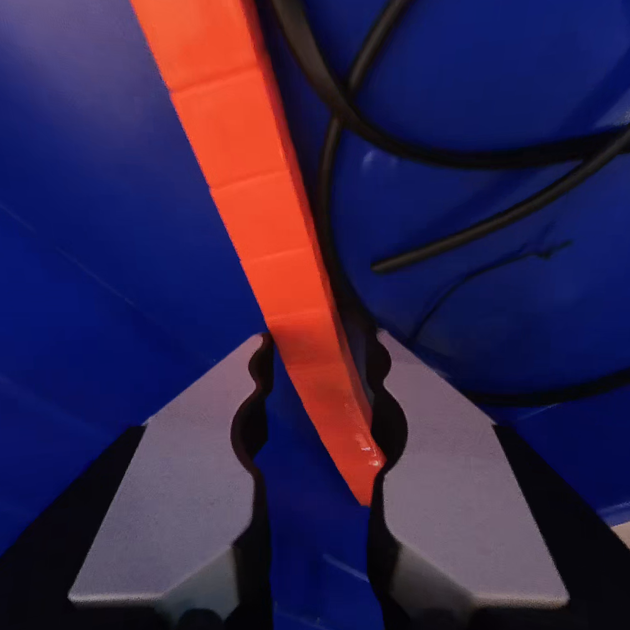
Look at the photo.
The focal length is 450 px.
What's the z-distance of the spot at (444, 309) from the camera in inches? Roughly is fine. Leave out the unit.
6
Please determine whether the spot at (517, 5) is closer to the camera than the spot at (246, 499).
No
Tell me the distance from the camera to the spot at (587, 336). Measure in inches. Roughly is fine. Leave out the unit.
7
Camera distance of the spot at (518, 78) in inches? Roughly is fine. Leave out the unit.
5
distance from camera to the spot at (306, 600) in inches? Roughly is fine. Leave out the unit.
6
